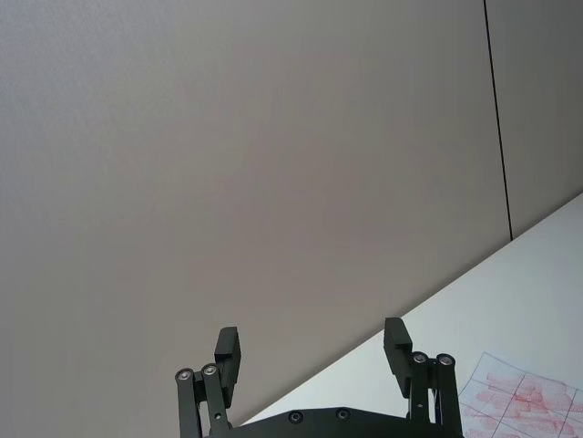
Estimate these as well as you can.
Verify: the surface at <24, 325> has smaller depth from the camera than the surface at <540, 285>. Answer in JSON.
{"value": true}
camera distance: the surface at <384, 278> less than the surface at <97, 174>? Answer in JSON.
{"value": false}
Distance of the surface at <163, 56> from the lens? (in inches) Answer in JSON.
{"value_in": 11.7}
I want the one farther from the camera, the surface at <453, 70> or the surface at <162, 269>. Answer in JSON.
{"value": "surface at <453, 70>"}
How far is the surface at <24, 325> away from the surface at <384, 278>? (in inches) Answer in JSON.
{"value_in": 14.5}
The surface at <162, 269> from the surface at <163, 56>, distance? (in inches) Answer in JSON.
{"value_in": 7.2}
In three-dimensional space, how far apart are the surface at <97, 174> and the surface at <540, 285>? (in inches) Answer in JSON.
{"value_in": 20.0}
